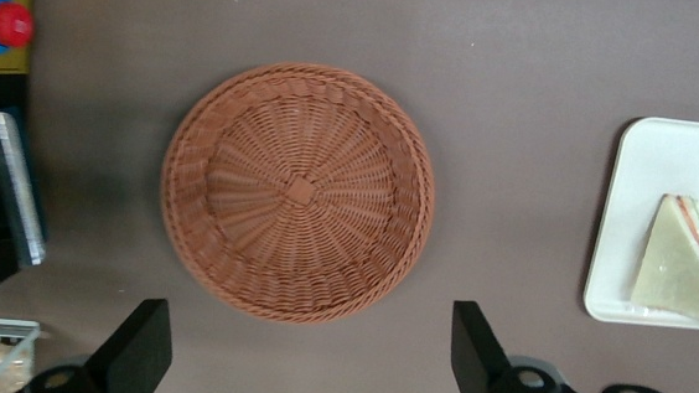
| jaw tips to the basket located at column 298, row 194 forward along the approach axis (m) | 0.389 |
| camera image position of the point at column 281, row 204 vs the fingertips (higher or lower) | higher |
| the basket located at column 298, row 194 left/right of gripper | left |
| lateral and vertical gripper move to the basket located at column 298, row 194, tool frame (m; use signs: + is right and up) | (-0.046, -0.059) |
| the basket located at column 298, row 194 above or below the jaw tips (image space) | above |
